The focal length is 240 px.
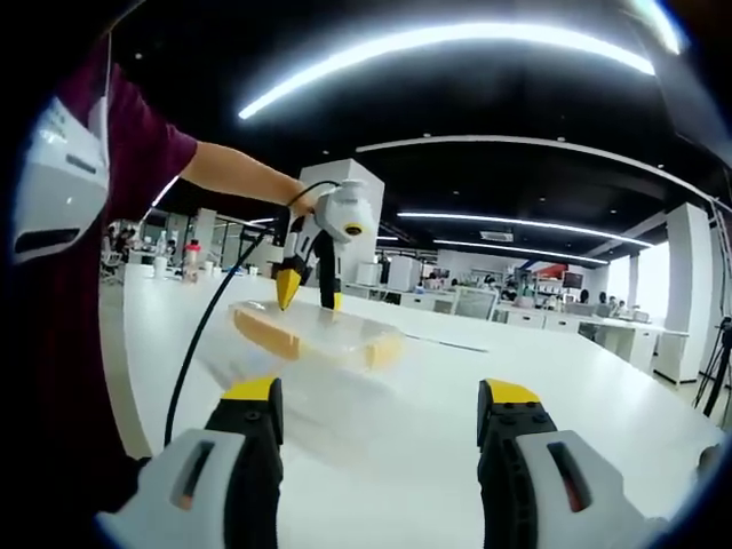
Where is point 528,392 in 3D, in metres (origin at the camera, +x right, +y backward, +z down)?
(0.066, -0.084, 0.051)

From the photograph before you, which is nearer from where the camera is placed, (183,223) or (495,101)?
(495,101)

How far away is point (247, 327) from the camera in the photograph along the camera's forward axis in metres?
0.235

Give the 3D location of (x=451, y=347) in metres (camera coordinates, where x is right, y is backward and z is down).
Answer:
(0.172, -0.553, 0.166)

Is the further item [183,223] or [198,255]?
[183,223]

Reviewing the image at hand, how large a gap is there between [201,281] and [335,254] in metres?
1.045

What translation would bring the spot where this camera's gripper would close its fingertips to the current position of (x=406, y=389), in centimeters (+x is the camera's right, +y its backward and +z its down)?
(2.4, -17.1, 9.3)

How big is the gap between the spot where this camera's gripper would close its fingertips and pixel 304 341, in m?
0.102

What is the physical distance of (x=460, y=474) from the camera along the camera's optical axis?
13.4 centimetres

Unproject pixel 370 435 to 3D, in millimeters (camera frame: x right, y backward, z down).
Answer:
(-9, -187, 142)

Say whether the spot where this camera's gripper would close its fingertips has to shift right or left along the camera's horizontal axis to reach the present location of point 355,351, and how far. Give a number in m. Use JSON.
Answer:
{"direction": "left", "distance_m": 0.033}

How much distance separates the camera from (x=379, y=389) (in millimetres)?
289

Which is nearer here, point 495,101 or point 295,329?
point 295,329

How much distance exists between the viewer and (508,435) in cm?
6.1

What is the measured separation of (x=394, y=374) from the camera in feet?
1.144

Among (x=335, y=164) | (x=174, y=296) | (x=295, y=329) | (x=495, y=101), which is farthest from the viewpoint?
(x=335, y=164)

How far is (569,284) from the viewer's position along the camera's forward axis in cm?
417.3

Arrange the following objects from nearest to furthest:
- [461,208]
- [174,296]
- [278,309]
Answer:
[278,309] → [174,296] → [461,208]

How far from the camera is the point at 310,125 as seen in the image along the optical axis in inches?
106.24

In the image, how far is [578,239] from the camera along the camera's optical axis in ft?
14.722

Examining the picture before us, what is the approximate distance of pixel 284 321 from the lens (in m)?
0.236

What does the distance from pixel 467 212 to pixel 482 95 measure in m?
3.215

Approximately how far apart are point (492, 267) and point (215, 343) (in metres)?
5.908

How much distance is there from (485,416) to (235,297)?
88.3cm

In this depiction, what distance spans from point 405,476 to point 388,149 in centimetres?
364.6

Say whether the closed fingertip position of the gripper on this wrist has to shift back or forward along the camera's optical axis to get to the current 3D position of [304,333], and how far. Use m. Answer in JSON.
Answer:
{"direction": "forward", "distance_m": 0.084}

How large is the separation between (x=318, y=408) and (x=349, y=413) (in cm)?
3.3
